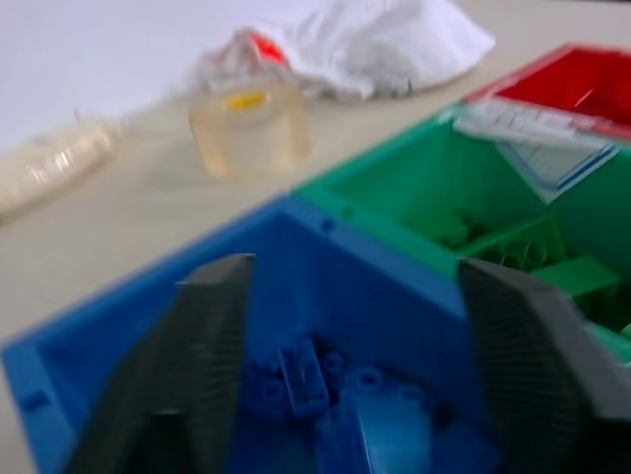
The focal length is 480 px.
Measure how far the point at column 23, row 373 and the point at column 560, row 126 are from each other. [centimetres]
25.2 centimetres

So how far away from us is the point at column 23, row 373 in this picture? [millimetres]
155 millimetres

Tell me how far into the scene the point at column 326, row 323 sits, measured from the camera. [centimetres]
22.1 centimetres

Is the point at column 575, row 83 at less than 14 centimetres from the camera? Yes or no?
no

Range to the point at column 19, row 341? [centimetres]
16.7 centimetres

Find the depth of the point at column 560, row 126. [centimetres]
23.1 centimetres

